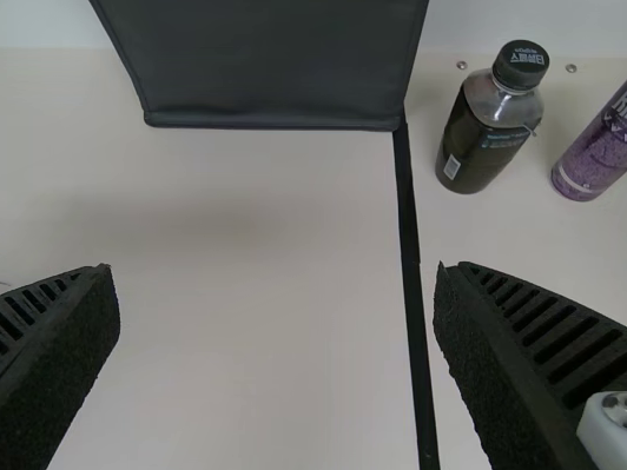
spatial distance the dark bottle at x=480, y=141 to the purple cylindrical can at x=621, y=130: 12.3 cm
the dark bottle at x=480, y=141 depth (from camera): 42.1 cm
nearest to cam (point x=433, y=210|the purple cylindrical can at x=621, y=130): the purple cylindrical can at x=621, y=130
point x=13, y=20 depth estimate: 56.9 cm
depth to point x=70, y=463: 38.7 cm
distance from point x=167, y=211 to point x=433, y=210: 28.6 cm
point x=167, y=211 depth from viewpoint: 49.8 cm
